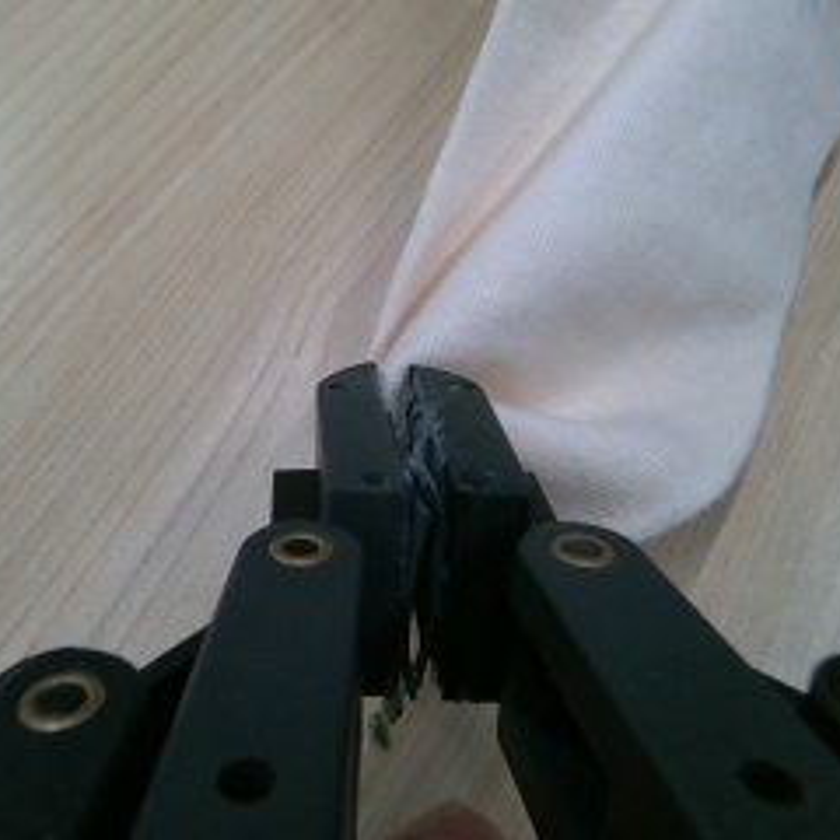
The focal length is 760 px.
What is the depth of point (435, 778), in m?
0.10
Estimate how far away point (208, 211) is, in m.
0.14
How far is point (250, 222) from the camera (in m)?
0.14
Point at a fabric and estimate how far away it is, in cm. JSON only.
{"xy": [600, 271], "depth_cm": 11.0}
